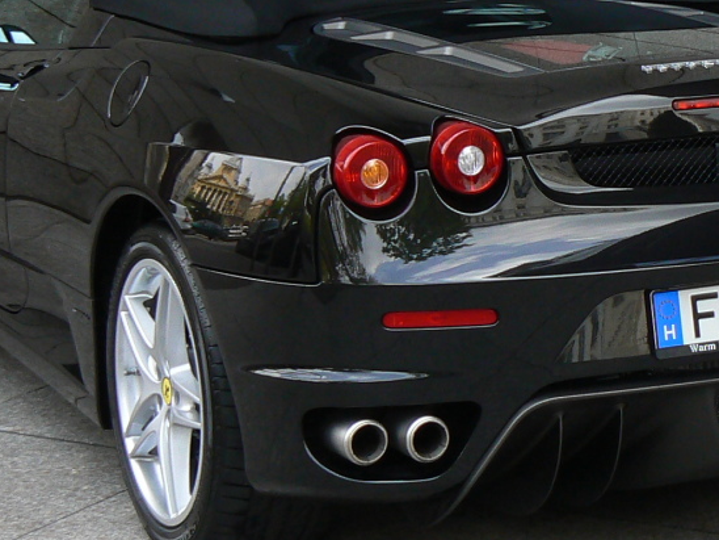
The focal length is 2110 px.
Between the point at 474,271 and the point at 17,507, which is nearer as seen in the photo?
the point at 474,271

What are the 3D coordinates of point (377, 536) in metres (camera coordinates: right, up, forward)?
(0.04, -0.59, 4.71)

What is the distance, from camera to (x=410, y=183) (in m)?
3.93

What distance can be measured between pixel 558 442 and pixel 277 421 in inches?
21.3

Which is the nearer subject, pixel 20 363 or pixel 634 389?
pixel 634 389

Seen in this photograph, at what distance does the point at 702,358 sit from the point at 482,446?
1.48ft

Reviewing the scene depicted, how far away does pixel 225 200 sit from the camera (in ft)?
13.7

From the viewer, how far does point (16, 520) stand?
491cm

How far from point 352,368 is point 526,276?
0.37 metres

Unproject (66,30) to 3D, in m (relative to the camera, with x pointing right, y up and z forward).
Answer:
(-0.71, 0.58, 5.16)

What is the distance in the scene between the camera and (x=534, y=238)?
12.9 ft

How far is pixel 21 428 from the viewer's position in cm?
560

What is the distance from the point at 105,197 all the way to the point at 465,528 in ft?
3.55

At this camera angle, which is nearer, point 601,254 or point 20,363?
point 601,254

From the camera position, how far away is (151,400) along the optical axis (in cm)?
467

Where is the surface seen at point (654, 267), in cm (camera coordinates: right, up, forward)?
(55, 0, 395)

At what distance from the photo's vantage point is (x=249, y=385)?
13.5 ft

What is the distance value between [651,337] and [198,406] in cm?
99

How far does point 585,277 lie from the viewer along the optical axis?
3.91 meters

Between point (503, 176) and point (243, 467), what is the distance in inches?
32.7

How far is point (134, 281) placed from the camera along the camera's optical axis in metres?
4.61
